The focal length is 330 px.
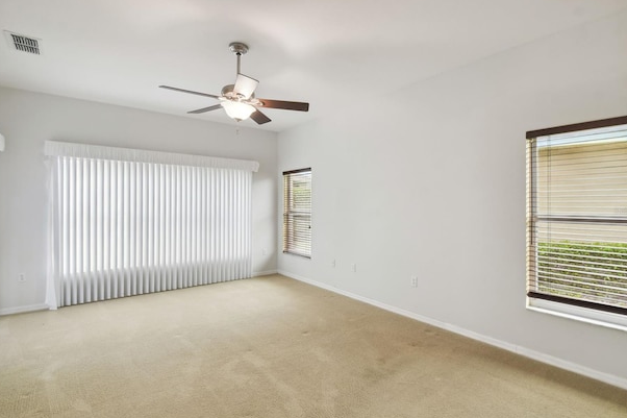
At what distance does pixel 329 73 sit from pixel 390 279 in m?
2.64

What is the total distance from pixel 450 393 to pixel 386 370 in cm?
51

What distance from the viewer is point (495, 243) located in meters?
3.21

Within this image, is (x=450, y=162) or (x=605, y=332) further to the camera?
(x=450, y=162)

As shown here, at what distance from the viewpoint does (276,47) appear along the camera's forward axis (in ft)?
10.2

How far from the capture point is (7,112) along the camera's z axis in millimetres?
4214

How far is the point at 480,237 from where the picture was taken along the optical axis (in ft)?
10.9

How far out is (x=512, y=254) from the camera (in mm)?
3076

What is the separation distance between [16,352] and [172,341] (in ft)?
4.45

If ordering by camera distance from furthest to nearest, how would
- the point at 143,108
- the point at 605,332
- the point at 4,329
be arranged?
the point at 143,108, the point at 4,329, the point at 605,332

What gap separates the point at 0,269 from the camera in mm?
4170

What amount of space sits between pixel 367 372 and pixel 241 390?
1.01 meters

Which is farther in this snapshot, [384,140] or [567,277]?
[384,140]

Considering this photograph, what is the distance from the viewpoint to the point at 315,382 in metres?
2.55

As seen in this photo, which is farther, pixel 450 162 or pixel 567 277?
pixel 450 162

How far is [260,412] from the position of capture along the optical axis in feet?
7.18

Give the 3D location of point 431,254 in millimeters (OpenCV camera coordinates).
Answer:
(1369, 531, 3784)

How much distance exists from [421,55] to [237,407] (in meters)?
3.43

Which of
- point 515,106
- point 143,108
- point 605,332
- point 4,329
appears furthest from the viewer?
point 143,108

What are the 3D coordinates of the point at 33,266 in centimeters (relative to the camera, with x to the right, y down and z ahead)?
(-367, 75, 437)

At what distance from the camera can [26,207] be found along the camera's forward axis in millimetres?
4328

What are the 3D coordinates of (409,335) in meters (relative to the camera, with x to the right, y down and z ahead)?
(1.02, 1.34, 3.47)

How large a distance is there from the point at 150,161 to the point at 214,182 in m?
1.06
